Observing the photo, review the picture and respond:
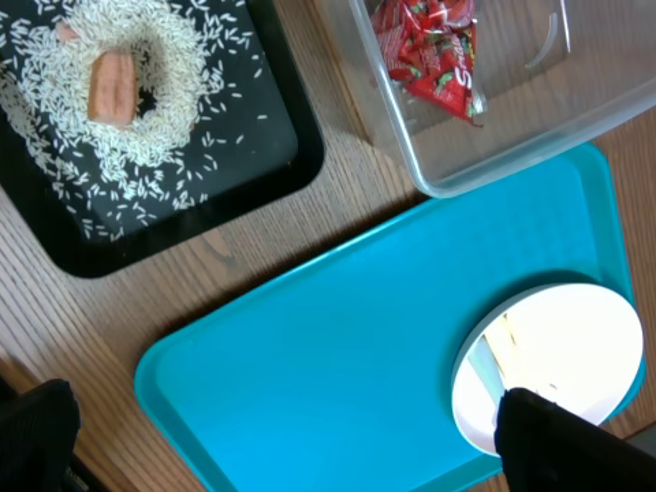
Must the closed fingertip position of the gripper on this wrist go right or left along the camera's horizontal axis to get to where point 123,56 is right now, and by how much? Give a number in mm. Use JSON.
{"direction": "left", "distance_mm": 104}

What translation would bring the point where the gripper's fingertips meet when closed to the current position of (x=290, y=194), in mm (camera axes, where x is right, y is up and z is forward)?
(-16, 68, 204)

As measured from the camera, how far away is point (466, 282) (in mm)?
386

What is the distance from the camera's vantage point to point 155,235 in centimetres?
30.0

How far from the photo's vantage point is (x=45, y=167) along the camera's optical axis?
274 millimetres

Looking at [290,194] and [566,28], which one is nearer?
[290,194]

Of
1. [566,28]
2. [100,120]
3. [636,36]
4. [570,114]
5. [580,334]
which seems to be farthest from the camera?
[580,334]

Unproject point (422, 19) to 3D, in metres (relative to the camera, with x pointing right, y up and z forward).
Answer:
(0.054, 0.130, 0.260)

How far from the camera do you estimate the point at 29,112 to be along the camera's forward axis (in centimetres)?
26.1

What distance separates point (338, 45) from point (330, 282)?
17.2 centimetres

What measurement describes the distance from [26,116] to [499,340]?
0.408 meters

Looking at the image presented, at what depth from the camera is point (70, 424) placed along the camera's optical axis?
88 mm

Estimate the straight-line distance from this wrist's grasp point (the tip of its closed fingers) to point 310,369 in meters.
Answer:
0.293

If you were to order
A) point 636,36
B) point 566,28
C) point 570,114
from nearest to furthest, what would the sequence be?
point 636,36 < point 566,28 < point 570,114

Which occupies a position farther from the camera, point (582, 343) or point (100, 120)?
point (582, 343)

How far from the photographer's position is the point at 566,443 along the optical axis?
0.252 feet

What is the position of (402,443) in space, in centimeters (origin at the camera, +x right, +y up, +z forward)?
(7.1, -19.1, 43.4)

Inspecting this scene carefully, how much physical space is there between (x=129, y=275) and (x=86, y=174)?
7.9 centimetres

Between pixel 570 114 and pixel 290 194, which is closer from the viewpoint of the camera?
pixel 290 194

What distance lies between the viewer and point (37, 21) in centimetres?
24.6

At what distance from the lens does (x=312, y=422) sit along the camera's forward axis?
399mm

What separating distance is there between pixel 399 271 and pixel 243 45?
20.5 centimetres

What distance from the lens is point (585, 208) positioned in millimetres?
387

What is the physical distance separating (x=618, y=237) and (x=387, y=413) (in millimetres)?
249

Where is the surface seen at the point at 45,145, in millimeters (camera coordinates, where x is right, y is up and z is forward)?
(-182, 65, 270)

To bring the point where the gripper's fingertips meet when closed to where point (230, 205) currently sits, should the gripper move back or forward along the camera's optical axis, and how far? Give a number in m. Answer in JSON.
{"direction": "forward", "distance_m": 0.211}

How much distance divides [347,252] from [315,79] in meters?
0.128
